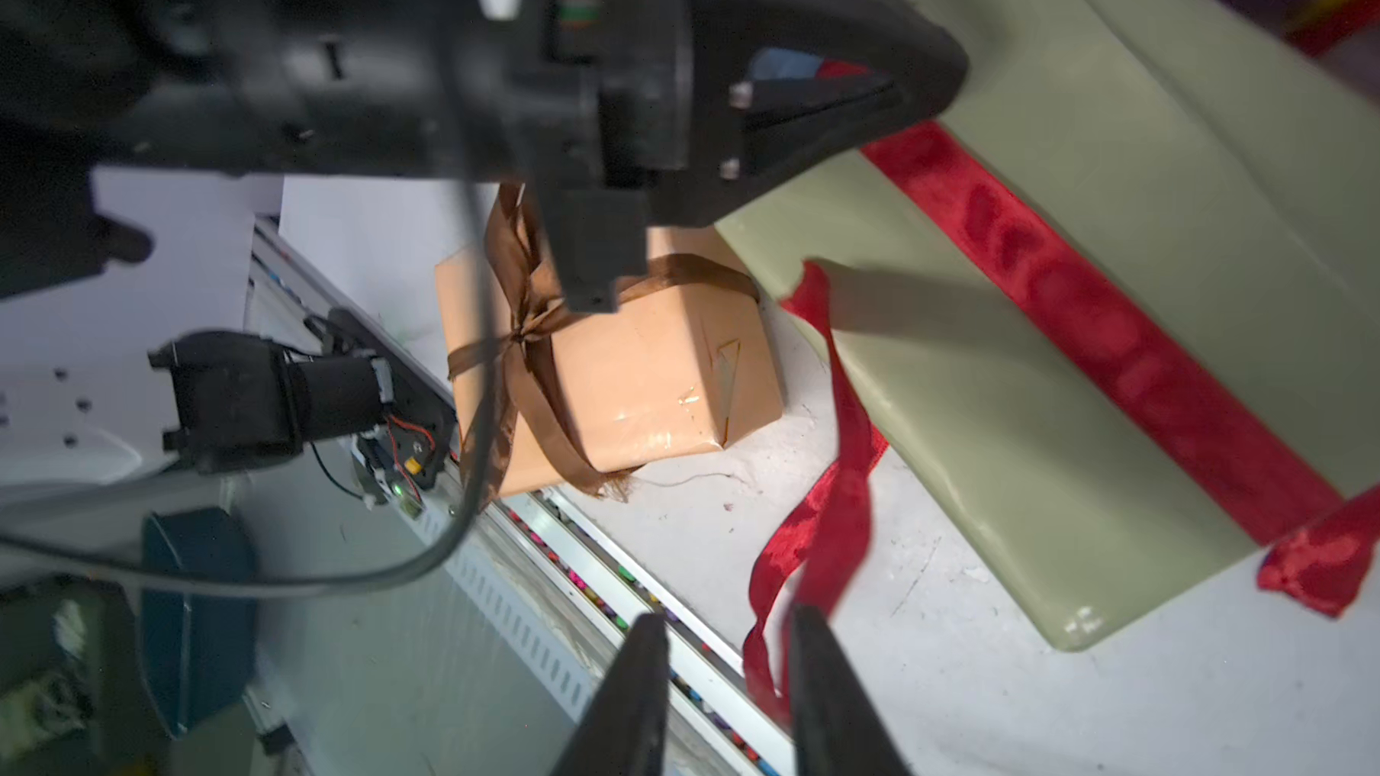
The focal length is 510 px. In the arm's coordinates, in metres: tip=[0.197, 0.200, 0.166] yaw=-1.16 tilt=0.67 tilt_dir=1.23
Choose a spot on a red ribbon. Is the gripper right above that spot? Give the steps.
Red ribbon: pixel (1238, 462)
Spot straight below the gripper: (902, 461)
Offset right in the image ≈ 0.091 m
Offset up in the image ≈ 0.025 m
Image right, in the arm's axes = (cos(yaw), sin(yaw)) = (cos(-1.16), sin(-1.16)) = (0.399, -0.917)
Image up, in the arm's axes = (-sin(yaw), cos(yaw)) = (0.917, 0.399)
Move = offset right × image right + offset up × image up = 0.091 × (0.399, -0.917) + 0.025 × (0.917, 0.399) = (0.059, -0.073) m
New position = tip + move = (0.197, 0.200) + (0.059, -0.073) = (0.256, 0.127) m
Distance to move = √(0.059² + (-0.073)²) = 0.094 m
Lined up (within 0.02 m)? 0.094 ≥ 0.02, so no
